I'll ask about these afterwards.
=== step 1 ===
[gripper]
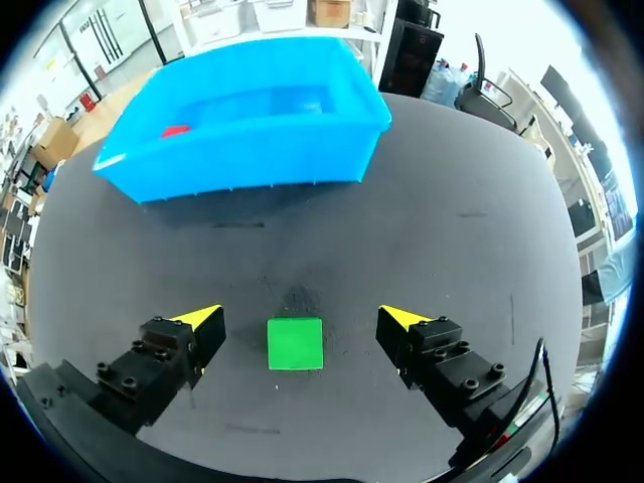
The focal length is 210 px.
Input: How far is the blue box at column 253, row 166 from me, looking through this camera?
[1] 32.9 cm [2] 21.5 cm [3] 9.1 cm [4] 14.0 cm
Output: [4]
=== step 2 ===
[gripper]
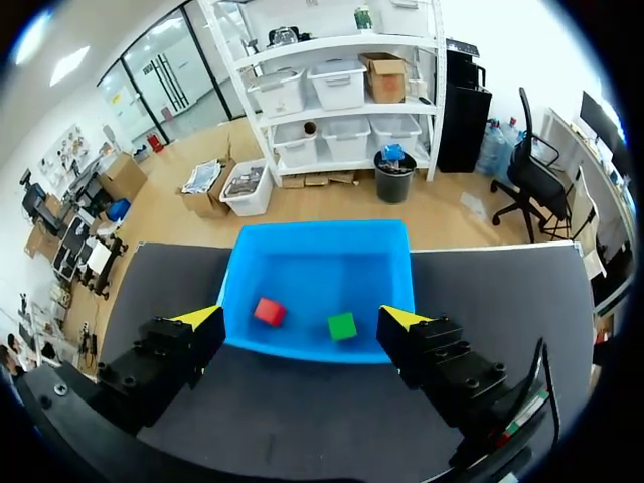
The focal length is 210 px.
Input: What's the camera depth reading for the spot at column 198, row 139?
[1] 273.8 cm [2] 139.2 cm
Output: [1]
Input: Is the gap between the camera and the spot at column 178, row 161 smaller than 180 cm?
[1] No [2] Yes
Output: [1]
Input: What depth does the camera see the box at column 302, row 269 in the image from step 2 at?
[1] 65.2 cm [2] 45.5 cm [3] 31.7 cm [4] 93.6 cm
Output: [3]
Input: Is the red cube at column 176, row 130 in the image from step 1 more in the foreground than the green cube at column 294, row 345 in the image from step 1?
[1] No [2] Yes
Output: [1]
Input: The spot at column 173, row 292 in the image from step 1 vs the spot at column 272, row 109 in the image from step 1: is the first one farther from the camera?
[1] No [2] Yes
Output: [1]
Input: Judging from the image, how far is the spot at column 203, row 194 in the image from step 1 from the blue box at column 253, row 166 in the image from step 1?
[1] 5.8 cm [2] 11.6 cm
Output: [1]
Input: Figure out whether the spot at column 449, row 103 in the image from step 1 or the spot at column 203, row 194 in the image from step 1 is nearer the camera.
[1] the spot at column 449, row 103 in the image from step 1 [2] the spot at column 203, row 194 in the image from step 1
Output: [2]
